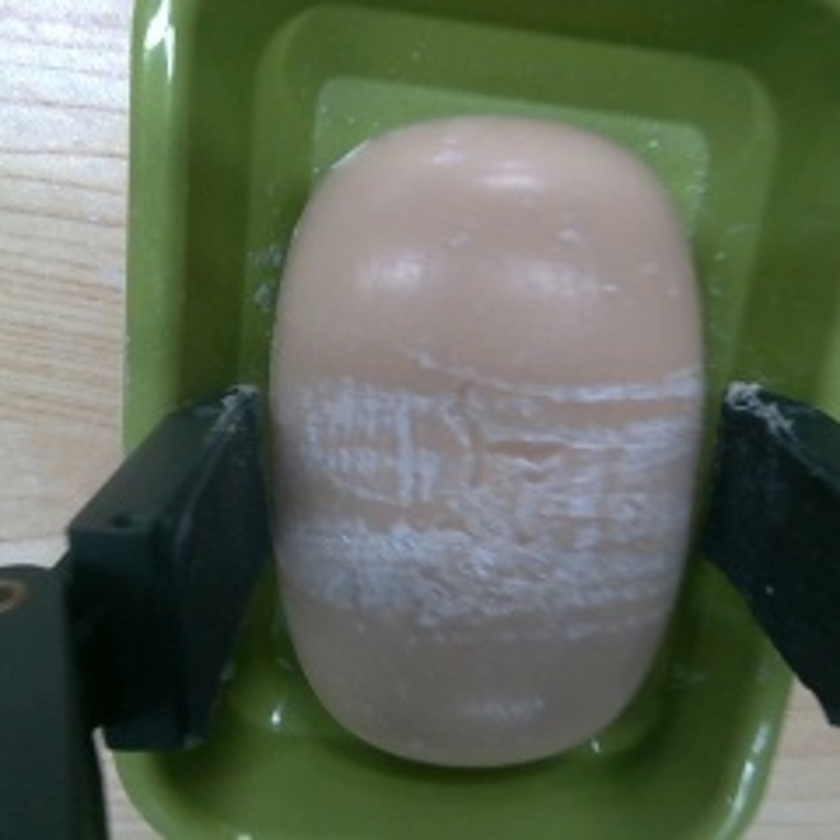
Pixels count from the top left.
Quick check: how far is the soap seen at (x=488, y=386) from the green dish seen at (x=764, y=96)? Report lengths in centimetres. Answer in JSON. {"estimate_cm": 7.1}
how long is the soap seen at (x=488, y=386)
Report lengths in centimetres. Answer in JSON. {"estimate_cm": 7.0}
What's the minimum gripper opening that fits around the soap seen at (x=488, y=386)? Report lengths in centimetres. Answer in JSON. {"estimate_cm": 4.6}
